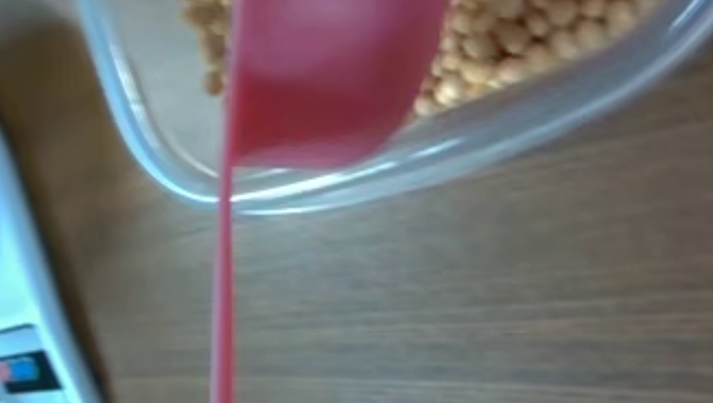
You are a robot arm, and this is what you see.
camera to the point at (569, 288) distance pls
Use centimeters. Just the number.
22.4
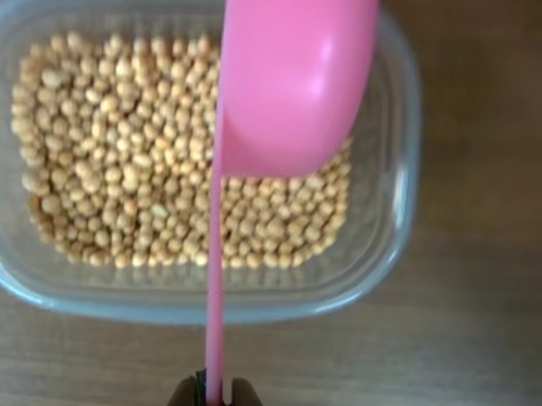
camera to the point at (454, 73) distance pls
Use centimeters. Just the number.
25.1
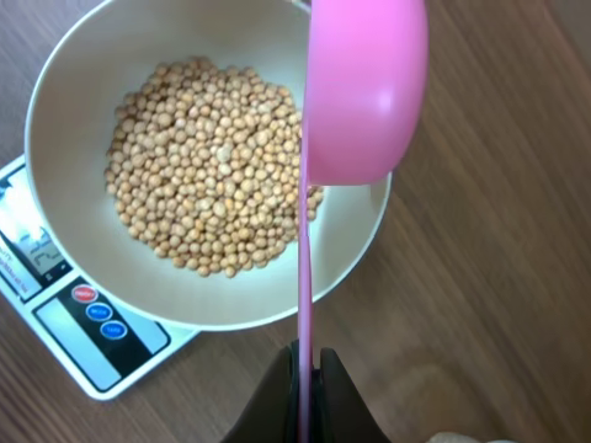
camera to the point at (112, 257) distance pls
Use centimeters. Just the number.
20.0
